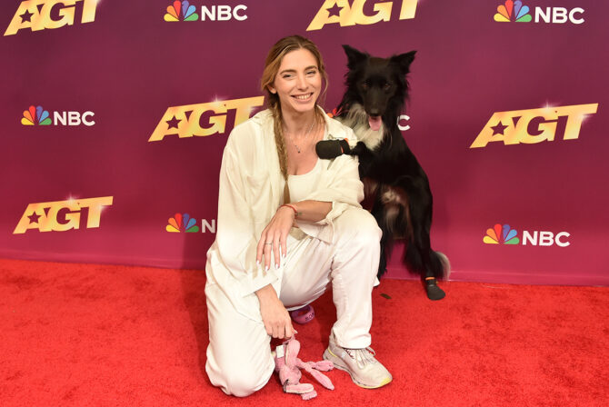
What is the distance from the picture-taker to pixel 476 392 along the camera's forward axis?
5.23ft

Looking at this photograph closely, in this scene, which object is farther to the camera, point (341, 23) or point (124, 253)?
point (124, 253)

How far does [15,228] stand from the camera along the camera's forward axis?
2695mm

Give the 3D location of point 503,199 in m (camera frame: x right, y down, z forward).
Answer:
(0.91, -0.02, 2.36)

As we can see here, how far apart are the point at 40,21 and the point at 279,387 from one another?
78.8 inches

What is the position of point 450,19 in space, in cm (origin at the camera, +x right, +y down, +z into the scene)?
(62, -78, 219)

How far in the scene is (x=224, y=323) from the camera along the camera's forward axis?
1.61 m

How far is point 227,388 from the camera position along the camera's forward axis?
156 cm

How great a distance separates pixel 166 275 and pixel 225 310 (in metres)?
1.01

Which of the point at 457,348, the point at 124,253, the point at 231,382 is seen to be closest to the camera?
the point at 231,382

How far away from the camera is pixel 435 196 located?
2.39m

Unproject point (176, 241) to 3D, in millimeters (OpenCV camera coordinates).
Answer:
(-646, 191, 2619)

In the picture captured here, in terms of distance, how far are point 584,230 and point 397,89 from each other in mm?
1108

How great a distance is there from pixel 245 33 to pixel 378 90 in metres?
0.70

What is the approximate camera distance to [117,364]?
1.74 m

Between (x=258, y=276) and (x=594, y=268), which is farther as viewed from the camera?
(x=594, y=268)

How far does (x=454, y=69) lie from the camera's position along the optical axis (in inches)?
87.8

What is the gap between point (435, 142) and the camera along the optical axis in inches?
91.4

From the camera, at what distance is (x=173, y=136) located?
2.48 metres

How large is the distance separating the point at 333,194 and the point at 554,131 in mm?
1153

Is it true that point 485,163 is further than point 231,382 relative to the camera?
Yes

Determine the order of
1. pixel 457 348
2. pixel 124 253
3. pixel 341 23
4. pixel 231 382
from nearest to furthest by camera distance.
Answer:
pixel 231 382 < pixel 457 348 < pixel 341 23 < pixel 124 253

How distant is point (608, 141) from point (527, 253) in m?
0.60
